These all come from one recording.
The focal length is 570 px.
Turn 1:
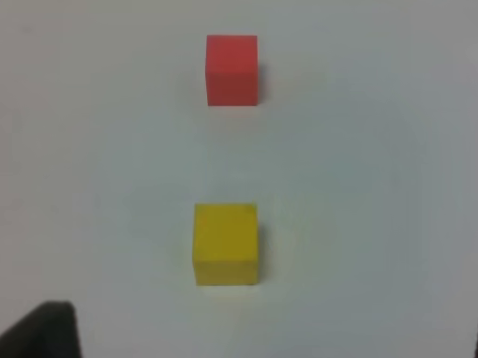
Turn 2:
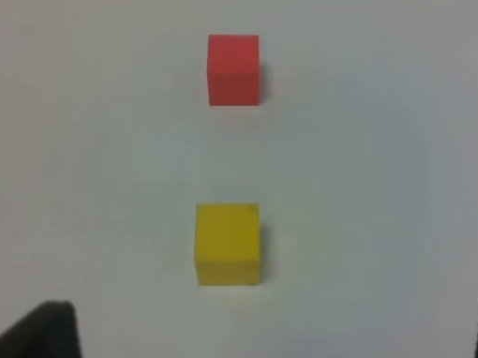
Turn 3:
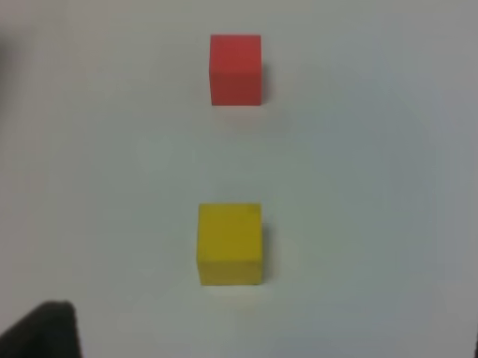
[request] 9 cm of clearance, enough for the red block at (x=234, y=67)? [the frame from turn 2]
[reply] yes
